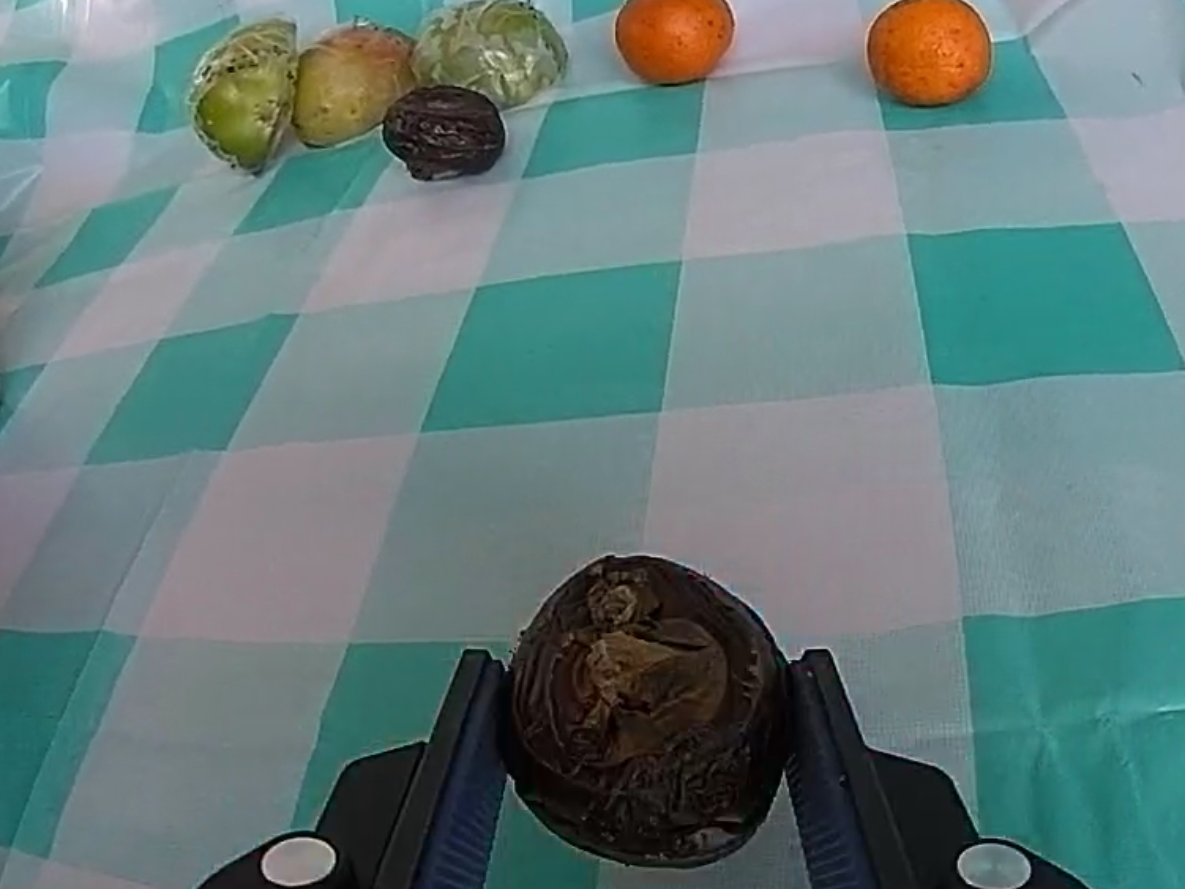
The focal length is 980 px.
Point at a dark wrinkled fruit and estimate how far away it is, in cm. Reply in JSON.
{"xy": [647, 731], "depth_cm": 10.7}
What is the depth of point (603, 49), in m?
0.354
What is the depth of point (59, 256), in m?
0.370
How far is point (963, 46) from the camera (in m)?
0.262
